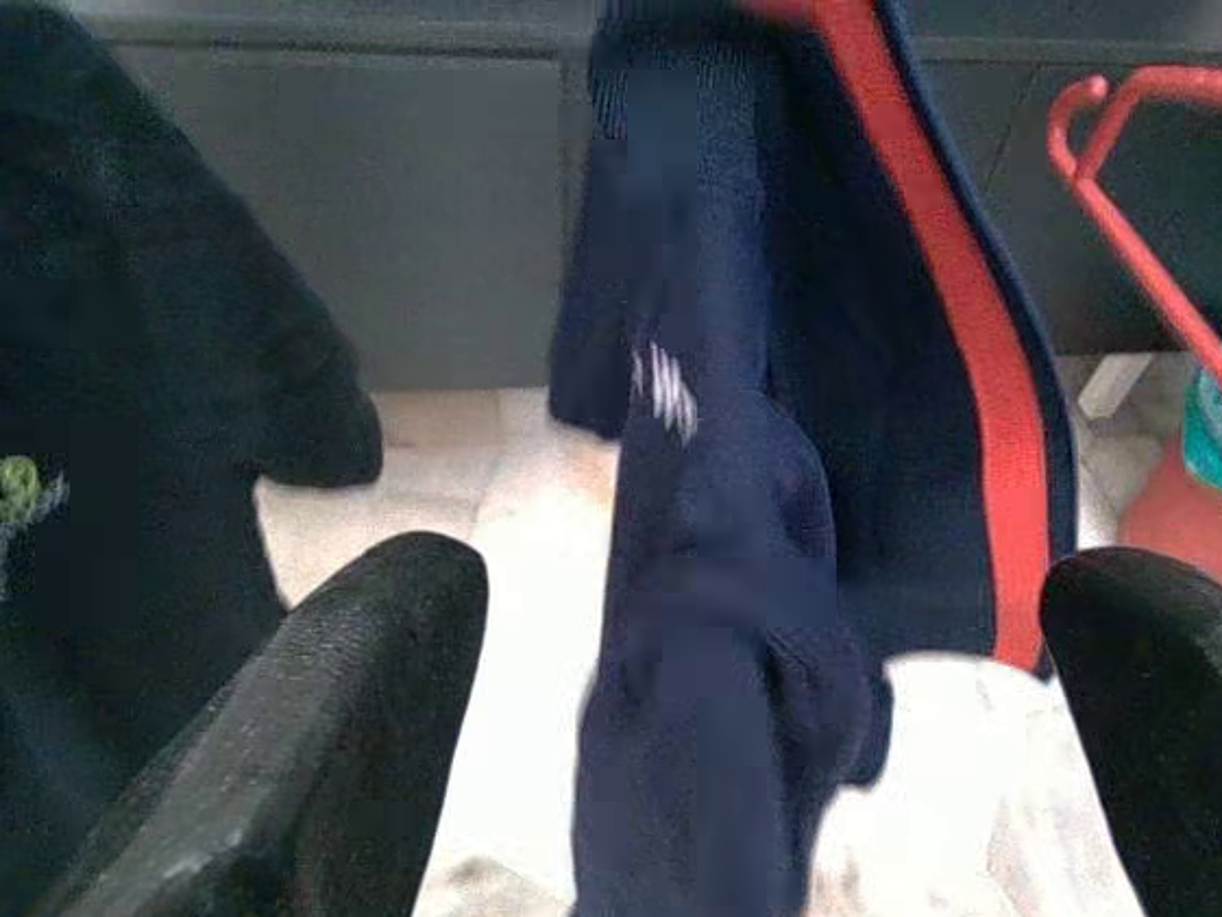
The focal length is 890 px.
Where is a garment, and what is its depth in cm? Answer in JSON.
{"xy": [153, 338], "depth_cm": 32.7}
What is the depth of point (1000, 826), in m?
0.86
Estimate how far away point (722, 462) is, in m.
0.13
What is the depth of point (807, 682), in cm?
11.6
